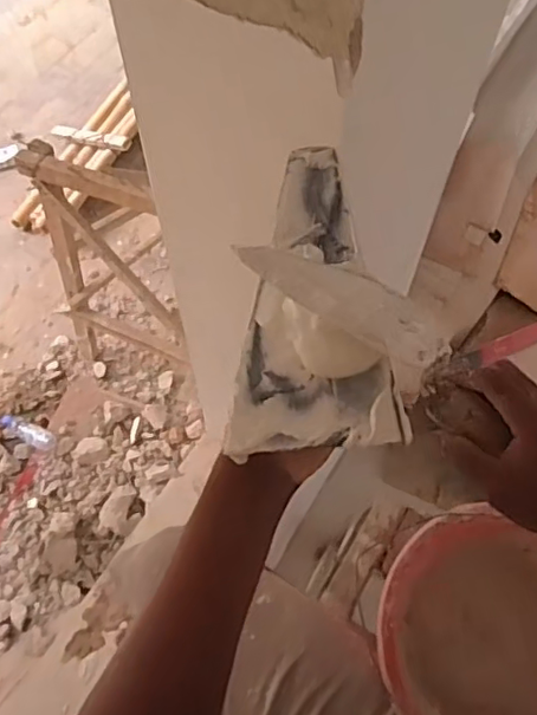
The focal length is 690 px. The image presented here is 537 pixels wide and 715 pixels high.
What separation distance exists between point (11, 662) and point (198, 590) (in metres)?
2.000

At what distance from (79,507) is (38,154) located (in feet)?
3.971

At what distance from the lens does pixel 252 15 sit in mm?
653

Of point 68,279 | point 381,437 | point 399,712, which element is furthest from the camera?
point 68,279

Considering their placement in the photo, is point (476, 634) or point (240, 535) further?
point (476, 634)

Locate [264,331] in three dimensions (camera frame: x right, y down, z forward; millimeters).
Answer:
(-2, -19, 470)

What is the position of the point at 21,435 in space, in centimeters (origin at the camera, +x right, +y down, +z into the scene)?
(-86.0, 26.6, 250.9)

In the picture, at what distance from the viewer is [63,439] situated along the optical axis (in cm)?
251.1

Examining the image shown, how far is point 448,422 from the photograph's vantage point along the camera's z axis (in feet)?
1.562

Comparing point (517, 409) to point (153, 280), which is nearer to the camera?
point (517, 409)

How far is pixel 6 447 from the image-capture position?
251.0 centimetres

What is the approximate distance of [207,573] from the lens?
45.2cm

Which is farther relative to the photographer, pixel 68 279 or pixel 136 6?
pixel 68 279

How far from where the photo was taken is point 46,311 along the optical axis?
9.292ft

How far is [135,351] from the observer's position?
8.799ft

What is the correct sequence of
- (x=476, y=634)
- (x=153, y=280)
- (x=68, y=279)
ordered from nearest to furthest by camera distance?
(x=476, y=634)
(x=68, y=279)
(x=153, y=280)

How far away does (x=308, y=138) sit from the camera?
89.4 centimetres

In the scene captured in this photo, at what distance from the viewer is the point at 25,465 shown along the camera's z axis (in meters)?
2.482

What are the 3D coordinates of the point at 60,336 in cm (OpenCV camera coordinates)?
(-80.0, -9.0, 273.2)

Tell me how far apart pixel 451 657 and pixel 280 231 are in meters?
0.472

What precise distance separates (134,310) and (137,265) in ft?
0.793

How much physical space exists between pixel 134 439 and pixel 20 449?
0.383m

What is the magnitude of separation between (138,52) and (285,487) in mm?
604
